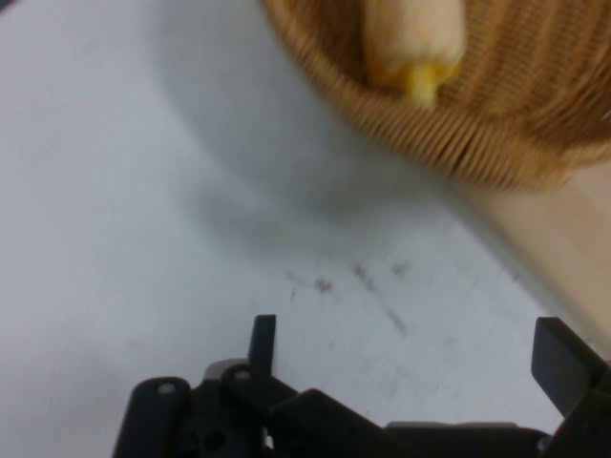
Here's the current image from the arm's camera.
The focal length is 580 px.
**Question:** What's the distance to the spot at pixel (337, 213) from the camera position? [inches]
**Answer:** 12.9 in

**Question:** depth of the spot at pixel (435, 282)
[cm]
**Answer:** 32.1 cm

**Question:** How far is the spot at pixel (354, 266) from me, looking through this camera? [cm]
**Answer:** 32.3 cm

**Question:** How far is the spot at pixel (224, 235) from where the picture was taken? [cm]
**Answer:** 32.6 cm

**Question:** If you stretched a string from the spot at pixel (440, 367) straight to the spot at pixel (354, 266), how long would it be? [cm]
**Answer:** 7.1 cm

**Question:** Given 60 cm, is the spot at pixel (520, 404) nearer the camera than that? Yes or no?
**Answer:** yes

